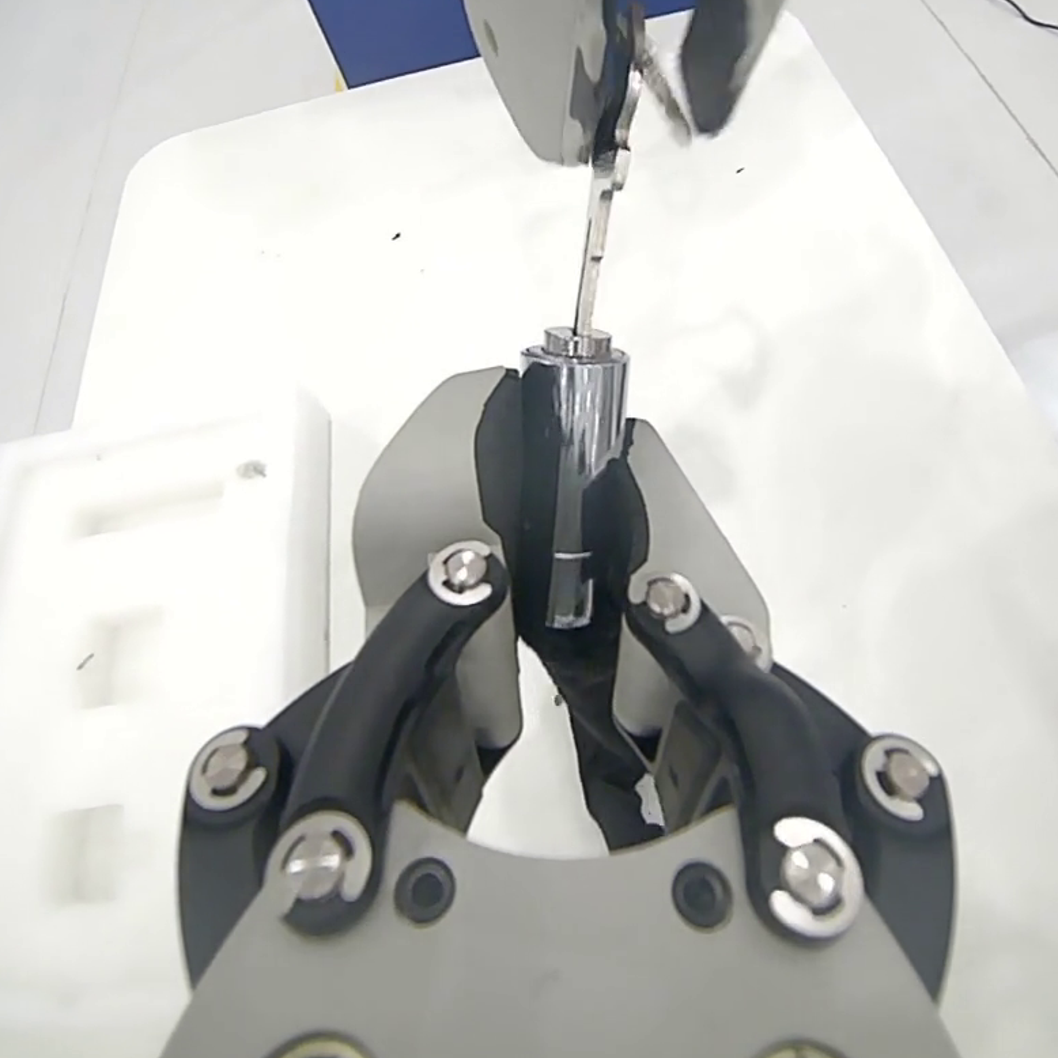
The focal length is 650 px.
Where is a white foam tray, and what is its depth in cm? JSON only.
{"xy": [143, 589], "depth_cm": 34.3}
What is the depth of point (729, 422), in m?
0.377
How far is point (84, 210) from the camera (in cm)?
146.1
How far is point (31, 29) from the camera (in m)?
1.887
